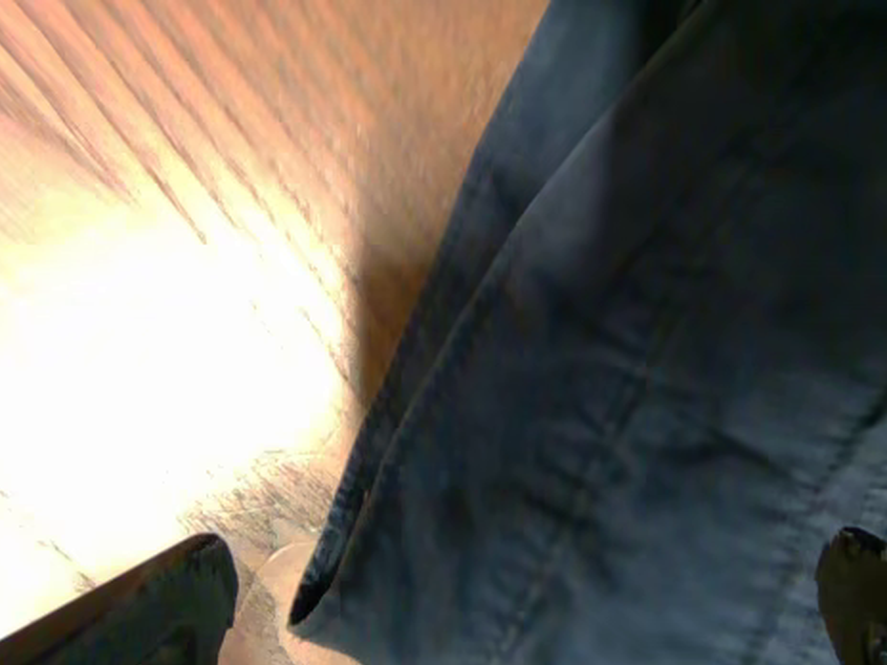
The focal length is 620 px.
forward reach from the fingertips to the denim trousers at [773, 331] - 74 millimetres.
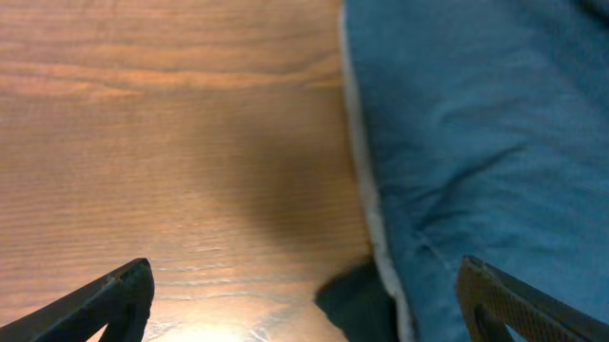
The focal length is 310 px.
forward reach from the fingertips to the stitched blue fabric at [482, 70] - 227 millimetres.
